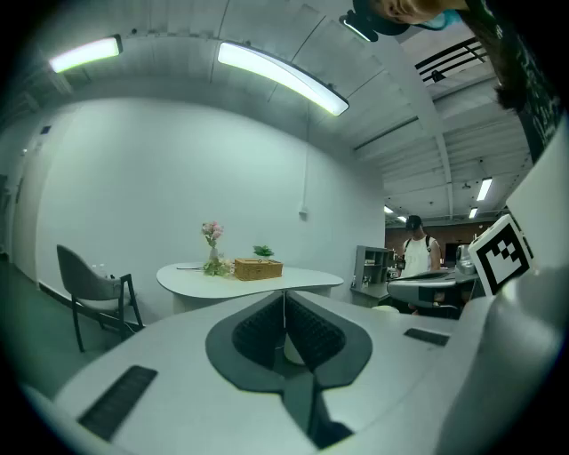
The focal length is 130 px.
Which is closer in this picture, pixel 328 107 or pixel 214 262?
pixel 214 262

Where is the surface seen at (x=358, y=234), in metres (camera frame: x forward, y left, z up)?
(1.842, -1.104, -0.105)

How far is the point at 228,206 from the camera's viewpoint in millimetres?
1099

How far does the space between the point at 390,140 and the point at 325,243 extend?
6.291 feet

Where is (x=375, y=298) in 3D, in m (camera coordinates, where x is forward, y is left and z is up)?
(1.454, -1.207, -0.941)

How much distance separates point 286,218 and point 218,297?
0.991m

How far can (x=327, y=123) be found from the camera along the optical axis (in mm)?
1612

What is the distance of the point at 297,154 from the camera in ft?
4.690

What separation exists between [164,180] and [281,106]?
1.603 meters

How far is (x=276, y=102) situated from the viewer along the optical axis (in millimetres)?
1343

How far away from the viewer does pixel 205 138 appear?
1.017m

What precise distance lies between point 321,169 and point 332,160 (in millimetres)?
288

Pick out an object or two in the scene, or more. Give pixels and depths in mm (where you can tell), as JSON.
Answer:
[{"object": "woven wicker box", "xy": [259, 268], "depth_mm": 770}, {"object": "grey chair", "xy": [89, 294]}, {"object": "white oval table", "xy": [301, 283], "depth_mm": 793}]

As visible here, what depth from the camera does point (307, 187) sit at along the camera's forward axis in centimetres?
146.3

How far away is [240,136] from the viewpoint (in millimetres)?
1157

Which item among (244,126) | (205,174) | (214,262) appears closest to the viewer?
(214,262)

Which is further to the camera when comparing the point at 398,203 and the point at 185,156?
the point at 398,203

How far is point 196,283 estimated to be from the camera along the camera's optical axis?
0.535 metres
